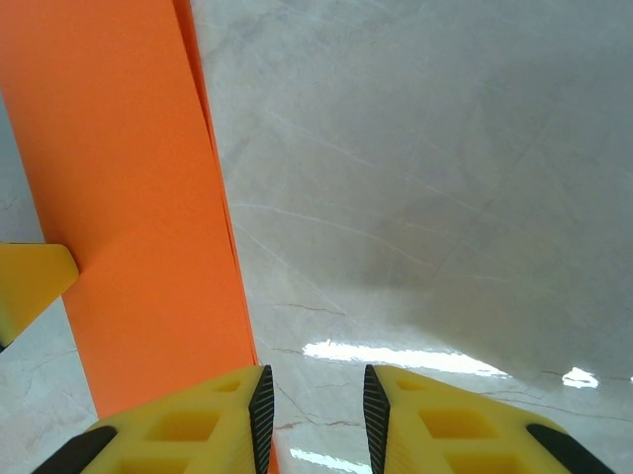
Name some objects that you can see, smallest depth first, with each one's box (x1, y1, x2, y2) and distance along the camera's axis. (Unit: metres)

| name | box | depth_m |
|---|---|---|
| orange folded paper | [0, 0, 256, 417] | 0.136 |
| yellow plastic object | [0, 243, 78, 349] | 0.136 |

